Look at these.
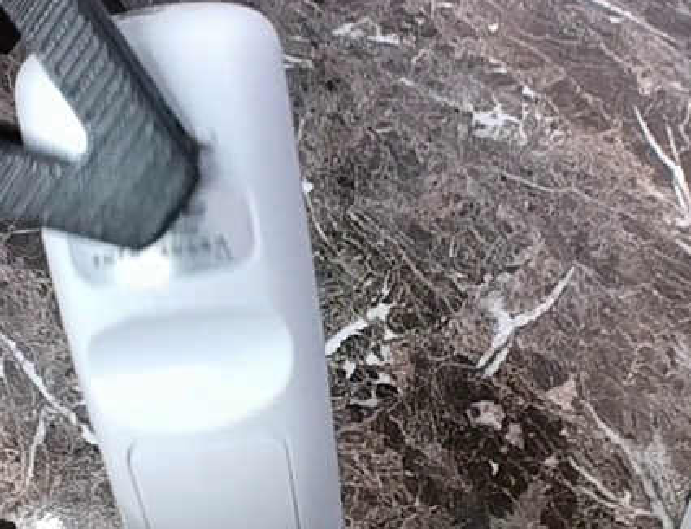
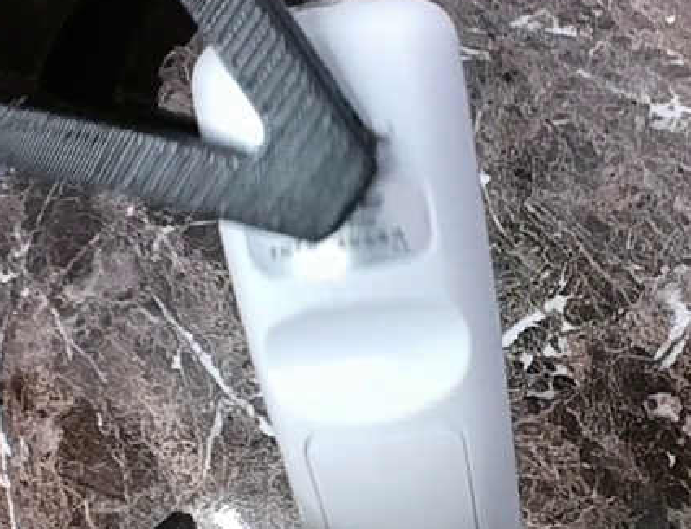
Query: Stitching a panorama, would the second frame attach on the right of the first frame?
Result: no
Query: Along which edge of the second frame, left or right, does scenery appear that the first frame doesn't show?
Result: left
